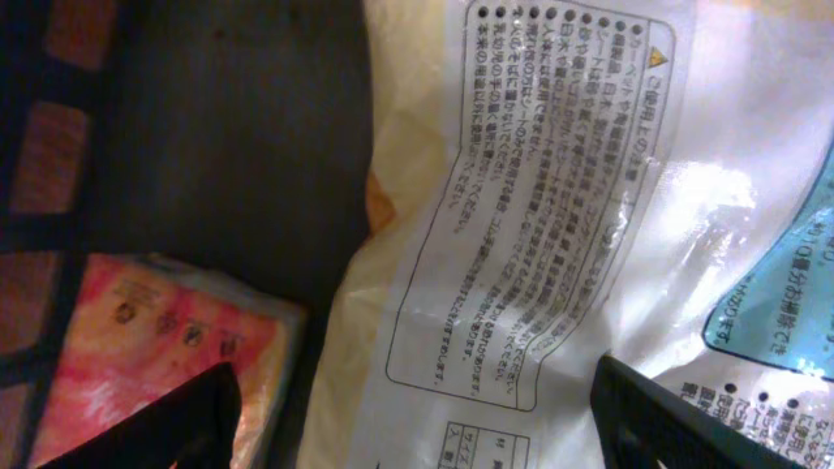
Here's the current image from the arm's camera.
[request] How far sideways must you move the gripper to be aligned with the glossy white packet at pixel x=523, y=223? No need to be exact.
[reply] 1 in right
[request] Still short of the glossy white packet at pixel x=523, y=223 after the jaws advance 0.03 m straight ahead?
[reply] no
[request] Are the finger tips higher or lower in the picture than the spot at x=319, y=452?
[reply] higher
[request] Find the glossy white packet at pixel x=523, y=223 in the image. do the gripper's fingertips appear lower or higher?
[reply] lower
